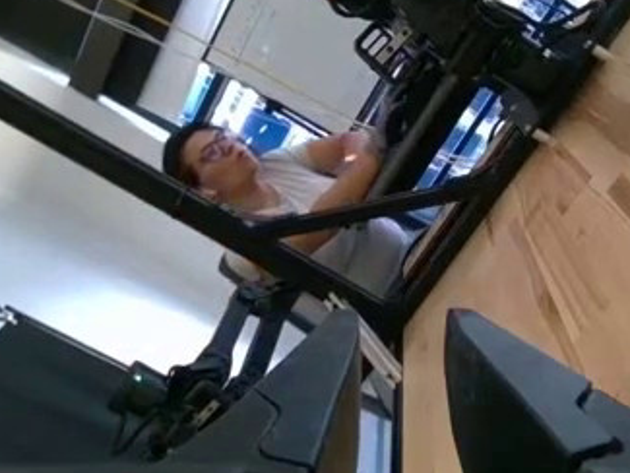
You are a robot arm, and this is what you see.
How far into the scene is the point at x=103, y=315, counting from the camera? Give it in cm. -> Approximately 295.2cm.
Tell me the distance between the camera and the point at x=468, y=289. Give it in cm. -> Roughly 69.1cm.
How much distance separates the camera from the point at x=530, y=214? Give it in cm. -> About 63.5cm.
